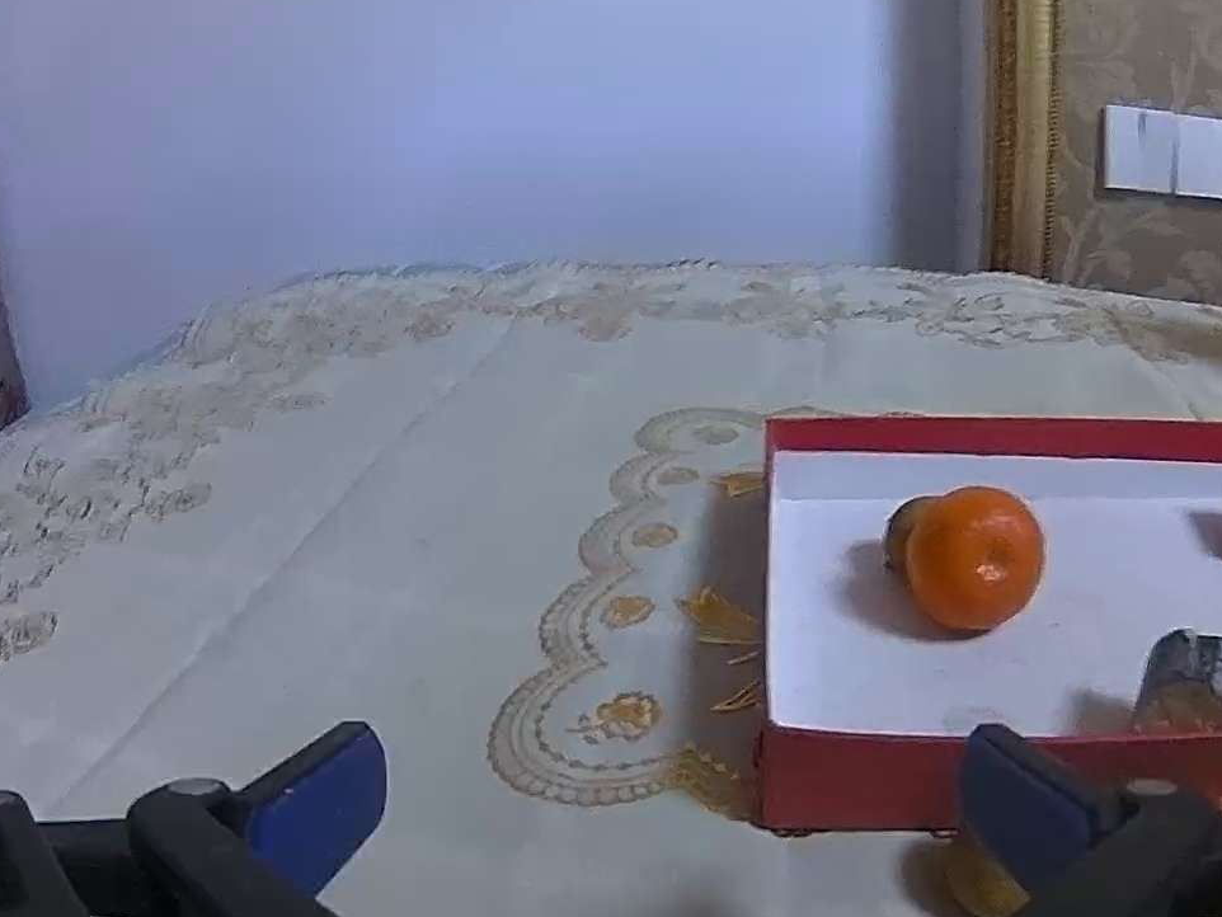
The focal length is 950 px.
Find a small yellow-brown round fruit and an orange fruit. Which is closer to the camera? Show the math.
Small yellow-brown round fruit: pixel (893, 540), depth ~ 32.4 cm
Orange fruit: pixel (978, 545), depth ~ 28.4 cm
Comparison: 28.4 < 32.4
Closer to the camera: orange fruit
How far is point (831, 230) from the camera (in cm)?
102.7
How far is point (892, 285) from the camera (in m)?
0.701
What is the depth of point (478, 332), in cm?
62.1
